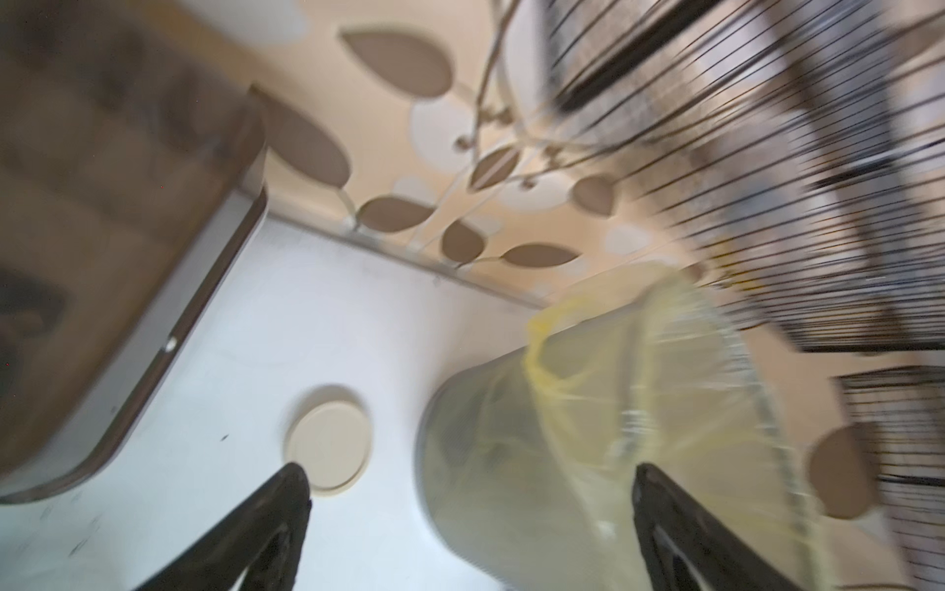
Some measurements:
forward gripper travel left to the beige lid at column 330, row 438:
17.3 centimeters
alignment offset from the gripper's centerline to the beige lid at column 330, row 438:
14.2 centimeters to the left / 18.2 centimeters down
